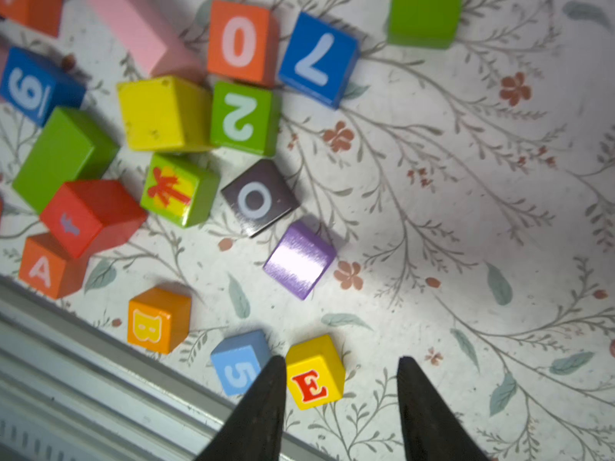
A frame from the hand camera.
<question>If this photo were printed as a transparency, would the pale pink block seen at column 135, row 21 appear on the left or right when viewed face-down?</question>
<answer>right</answer>
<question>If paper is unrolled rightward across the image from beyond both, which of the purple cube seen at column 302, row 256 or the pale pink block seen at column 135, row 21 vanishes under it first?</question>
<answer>the pale pink block</answer>
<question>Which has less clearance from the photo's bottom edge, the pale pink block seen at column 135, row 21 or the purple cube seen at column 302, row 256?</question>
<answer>the purple cube</answer>
